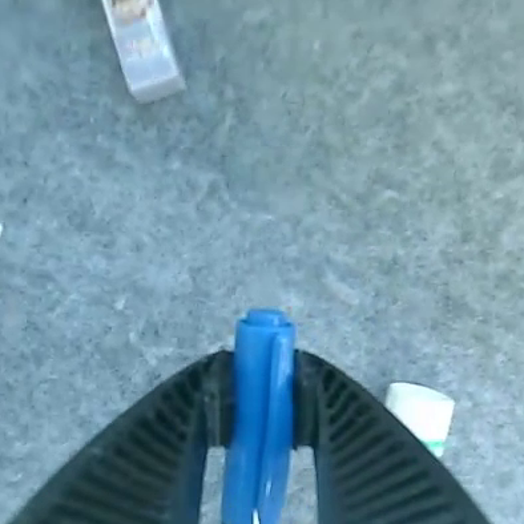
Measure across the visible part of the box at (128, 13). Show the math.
True size ~ 1.7 cm
Endpoints: (107, 20), (159, 4)
Size in the image = sqrt((159 - 107)**2 + (20 - 4)**2) = 54 px
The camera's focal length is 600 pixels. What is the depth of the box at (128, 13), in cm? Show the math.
Distance from the camera = focal length * true size / size in the image = 600 * 1.7 / 54 = 18.9 cm
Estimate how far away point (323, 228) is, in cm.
19.3
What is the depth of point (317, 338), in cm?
19.3
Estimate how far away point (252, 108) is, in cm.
19.3
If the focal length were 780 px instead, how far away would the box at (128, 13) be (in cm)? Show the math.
Distance from the camera = focal length * true size / size in the image = 780 * 1.7 / 54 = 24.6 cm
